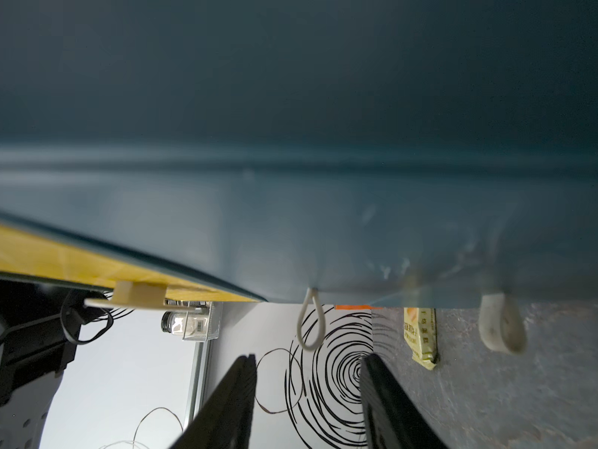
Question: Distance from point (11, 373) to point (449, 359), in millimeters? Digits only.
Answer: 359

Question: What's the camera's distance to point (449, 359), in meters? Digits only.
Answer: 0.208

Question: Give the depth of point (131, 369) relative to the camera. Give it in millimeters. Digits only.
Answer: 608

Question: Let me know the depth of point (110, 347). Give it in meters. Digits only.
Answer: 0.628

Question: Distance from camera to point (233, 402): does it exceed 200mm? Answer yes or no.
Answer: no

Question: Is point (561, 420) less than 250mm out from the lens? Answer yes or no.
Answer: yes

